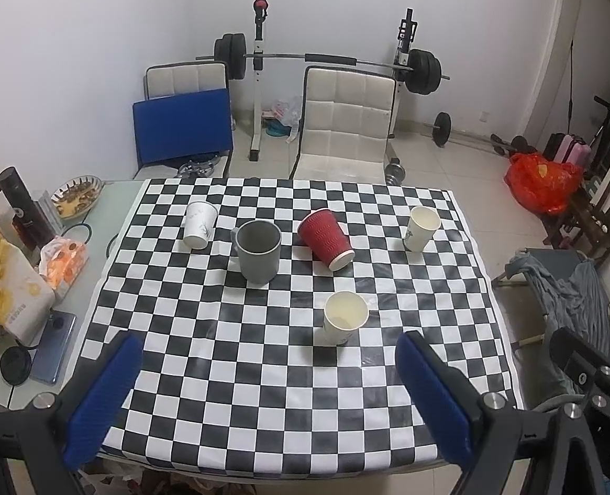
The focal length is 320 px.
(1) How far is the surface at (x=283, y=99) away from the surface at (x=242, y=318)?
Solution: 222 cm
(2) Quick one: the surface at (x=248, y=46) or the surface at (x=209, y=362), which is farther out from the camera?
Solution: The surface at (x=248, y=46)
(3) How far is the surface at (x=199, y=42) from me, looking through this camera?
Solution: 196 cm
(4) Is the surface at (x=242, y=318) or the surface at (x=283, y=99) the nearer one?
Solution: The surface at (x=242, y=318)
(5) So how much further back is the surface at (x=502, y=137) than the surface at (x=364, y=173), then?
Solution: 128 cm
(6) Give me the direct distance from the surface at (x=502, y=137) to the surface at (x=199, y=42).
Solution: 296 cm
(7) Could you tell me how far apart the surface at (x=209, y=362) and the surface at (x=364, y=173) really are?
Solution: 116 cm
